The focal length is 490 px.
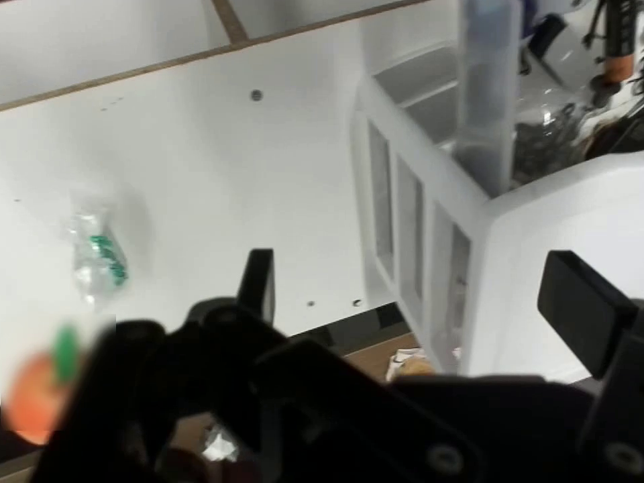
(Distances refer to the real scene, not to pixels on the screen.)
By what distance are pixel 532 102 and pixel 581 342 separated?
0.470ft

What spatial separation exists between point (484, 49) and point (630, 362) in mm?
158

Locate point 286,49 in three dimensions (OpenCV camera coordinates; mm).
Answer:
(-23, -122, 315)

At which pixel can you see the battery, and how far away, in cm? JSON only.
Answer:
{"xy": [619, 34], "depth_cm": 22.8}

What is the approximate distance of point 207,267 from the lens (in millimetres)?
404

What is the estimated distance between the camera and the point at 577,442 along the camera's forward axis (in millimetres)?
74

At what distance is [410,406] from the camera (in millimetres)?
76

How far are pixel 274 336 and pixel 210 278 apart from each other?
319 millimetres

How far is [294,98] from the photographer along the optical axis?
335 millimetres

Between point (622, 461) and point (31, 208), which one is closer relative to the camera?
point (622, 461)

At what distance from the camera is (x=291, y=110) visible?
0.340 metres

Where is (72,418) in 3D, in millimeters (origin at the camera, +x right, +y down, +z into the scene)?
(-42, 30, 82)

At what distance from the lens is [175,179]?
0.351 metres

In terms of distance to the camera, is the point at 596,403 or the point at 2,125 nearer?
the point at 596,403

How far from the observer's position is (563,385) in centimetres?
9.5

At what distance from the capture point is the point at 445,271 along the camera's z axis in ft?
0.953

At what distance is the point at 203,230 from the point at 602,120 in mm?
274

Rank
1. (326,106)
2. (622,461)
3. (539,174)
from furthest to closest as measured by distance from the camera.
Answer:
(326,106) → (539,174) → (622,461)
